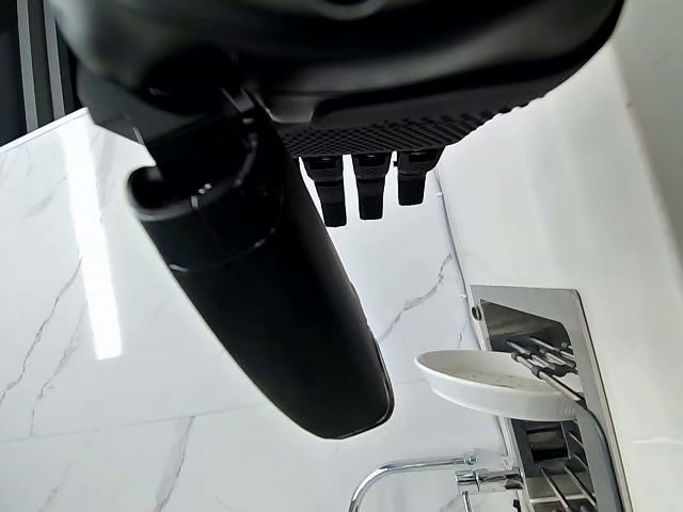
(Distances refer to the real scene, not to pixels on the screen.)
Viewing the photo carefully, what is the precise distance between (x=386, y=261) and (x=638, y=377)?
0.510m

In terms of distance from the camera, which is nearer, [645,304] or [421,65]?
[421,65]

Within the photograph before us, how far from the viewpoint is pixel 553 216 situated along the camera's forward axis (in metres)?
0.231

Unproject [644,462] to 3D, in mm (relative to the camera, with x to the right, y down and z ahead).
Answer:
(183, 118, 189)

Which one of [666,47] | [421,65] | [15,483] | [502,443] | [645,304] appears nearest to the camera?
[421,65]

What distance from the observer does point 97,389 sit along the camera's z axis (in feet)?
2.608

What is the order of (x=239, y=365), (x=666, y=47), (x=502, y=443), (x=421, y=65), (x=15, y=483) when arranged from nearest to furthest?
(x=421, y=65)
(x=239, y=365)
(x=666, y=47)
(x=502, y=443)
(x=15, y=483)

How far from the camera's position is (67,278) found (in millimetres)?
849

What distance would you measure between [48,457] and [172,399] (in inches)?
16.73

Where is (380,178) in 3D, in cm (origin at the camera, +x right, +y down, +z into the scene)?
(1.9, -3.9, 14.6)

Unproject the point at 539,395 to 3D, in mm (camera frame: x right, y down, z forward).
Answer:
(165, 107, 265)

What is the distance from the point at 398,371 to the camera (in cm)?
65.2

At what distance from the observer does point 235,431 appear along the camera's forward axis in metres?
0.697

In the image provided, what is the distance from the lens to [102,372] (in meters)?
0.794

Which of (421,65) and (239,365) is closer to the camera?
(421,65)

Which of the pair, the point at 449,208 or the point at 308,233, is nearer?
the point at 308,233

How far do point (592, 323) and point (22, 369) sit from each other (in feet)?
4.066

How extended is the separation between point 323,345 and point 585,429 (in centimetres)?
26.9

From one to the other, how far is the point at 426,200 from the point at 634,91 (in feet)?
1.794

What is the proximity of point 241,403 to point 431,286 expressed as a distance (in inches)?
18.66

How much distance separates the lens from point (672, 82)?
0.120m

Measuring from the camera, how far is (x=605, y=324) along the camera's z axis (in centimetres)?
20.0

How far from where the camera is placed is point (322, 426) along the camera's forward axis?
8.7cm
